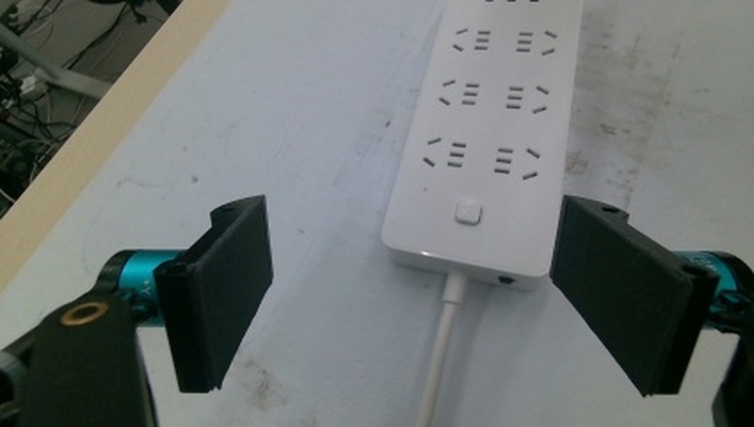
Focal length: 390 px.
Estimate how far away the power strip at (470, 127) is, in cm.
21.5
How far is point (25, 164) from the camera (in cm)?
124.1
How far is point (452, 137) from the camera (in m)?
0.219
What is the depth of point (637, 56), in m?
0.247
